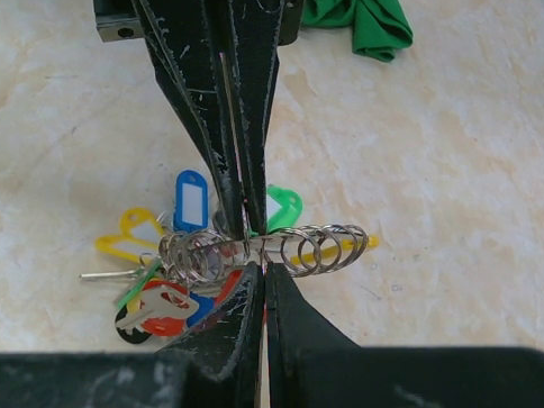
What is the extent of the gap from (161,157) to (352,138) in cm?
17.0

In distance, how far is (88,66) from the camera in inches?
12.18

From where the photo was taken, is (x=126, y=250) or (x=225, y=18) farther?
(x=126, y=250)

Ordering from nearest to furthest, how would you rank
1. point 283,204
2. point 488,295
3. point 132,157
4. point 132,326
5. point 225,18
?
point 225,18, point 132,326, point 132,157, point 283,204, point 488,295

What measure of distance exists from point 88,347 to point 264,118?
17.6cm

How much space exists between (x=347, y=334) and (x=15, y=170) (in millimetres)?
239

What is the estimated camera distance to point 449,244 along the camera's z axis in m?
0.386

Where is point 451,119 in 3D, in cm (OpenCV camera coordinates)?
(18.9, -8.9, 46.0)

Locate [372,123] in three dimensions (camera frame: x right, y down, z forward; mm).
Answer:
(93, -75, 407)

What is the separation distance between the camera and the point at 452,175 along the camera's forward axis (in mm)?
426

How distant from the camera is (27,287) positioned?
0.788 ft

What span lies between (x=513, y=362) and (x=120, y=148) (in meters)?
0.292

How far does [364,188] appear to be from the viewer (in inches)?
14.60

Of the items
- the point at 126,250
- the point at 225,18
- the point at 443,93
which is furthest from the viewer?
the point at 443,93

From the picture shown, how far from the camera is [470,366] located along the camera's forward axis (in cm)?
3.3

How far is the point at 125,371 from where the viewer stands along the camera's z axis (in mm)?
33

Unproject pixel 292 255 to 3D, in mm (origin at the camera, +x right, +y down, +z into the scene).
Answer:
(8, 20, 167)

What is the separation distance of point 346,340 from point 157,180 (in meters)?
0.235

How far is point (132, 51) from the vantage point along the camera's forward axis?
32.9cm

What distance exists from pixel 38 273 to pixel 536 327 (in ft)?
1.331

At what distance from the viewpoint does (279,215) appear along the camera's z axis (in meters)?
0.317

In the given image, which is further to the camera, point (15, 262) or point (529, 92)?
point (529, 92)

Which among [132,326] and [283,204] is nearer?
[132,326]
